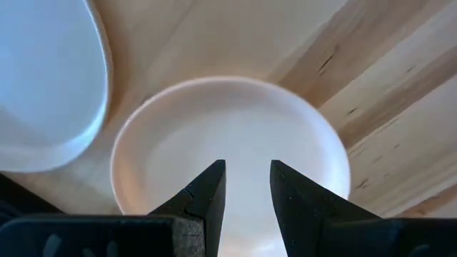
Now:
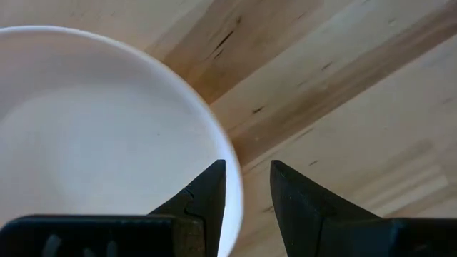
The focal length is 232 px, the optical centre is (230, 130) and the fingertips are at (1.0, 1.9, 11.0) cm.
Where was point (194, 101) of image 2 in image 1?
[303, 108]
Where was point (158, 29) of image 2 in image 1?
[276, 61]
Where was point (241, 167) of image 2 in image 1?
[346, 150]
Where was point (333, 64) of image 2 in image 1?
[414, 68]
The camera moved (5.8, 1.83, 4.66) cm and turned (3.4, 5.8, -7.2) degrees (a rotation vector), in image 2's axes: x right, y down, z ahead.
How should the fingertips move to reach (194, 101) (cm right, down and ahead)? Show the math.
In image 1: (303, 108)
Lens distortion: small
With the camera's turn undone = (303, 108) rotated by (-3.4, -5.8, 7.2) degrees = (279, 130)
Shift in x = 279 − 194 = 85 px
Pixels from centre = 279 − 230 = 49 px
Depth = (focal length × move right − pixels from centre × move ahead) ÷ shift = (232 × 5.8 − 49 × 4.66) ÷ 85 = (1345.6 − 228.34) ÷ 85 = 1117.26 ÷ 85 = 13.1 cm
Right of the camera = (x − centre x) × depth ÷ focal length = (194 − 230) × 13.1 ÷ 232 = -2.0 cm
Down from the camera = (y − centre y) × depth ÷ focal length = (101 − 130) × 13.1 ÷ 232 = -1.6 cm
Offset = (right, down, depth) − fingertips = (-2.0, -1.6, 13.1) − (1.0, 1.9, 11.0) = (-3.0, -3.5, 2.1) cm
Between the fingers? no
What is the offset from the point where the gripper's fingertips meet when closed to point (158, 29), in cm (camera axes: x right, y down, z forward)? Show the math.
In image 1: (276, 61)
Lens distortion: small
With the camera's turn undone = (276, 61) rotated by (-3.4, -5.8, 7.2) degrees = (259, 81)
Shift in x = 259 − 158 = 101 px
Pixels from centre = 259 − 230 = 29 px
Depth = (focal length × move right − pixels from centre × move ahead) ÷ shift = (232 × 5.8 − 29 × 4.66) ÷ 101 = (1345.6 − 135.14) ÷ 101 = 1210.46 ÷ 101 = 12.0 cm
Right of the camera = (x − centre x) × depth ÷ focal length = (158 − 230) × 12.0 ÷ 232 = -3.7 cm
Down from the camera = (y − centre y) × depth ÷ focal length = (29 − 130) × 12.0 ÷ 232 = -5.2 cm
Offset = (right, down, depth) − fingertips = (-3.7, -5.2, 12.0) − (1.0, 1.9, 11.0) = (-4.7, -7.1, 1.0) cm
Between the fingers? no
